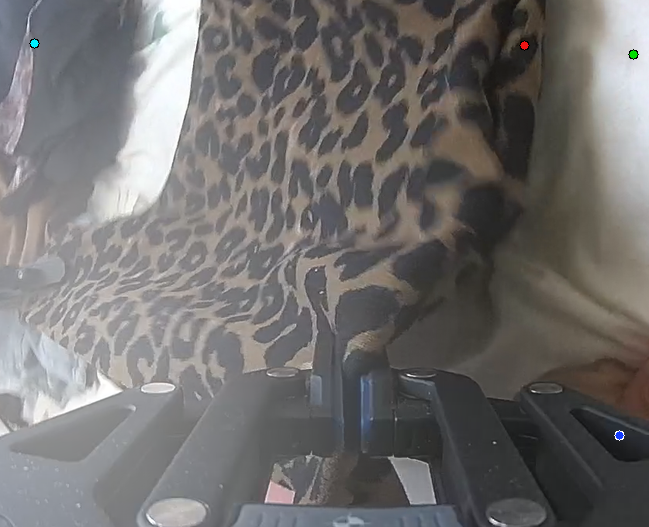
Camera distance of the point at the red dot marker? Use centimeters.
roughly 16.3 centimeters
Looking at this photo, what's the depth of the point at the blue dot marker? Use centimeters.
roughly 7.4 centimeters
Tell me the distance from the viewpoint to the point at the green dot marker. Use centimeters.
roughly 14.3 centimeters
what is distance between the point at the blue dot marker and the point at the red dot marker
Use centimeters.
roughly 13.1 centimeters
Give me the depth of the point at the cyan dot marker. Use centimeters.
roughly 62.2 centimeters
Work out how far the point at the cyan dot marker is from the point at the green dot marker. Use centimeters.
roughly 69.7 centimeters
